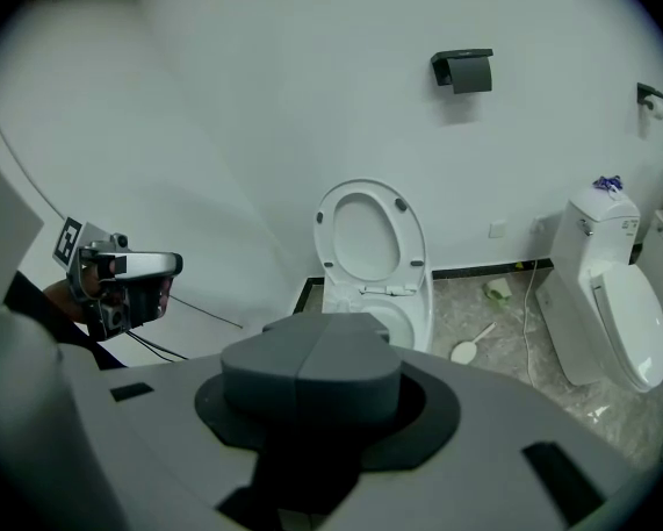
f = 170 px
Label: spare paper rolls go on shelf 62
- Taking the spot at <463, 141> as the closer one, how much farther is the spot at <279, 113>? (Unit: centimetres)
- Estimated 9.8 centimeters.
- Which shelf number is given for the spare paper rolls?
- Shelf 62
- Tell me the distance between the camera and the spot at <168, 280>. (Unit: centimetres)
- Looks like 18.1 centimeters.
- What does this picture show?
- A wide-angle view of a room with white walls and toilets on a grey floor, with a grey device in the foreground and a hand holding another device at the left.
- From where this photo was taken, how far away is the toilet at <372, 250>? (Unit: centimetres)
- Maybe 59.4 centimeters.
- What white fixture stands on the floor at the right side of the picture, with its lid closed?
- A toilet
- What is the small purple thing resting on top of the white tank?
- A purple bow or ribbon
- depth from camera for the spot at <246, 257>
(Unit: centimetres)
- Close to 92.8 centimeters.
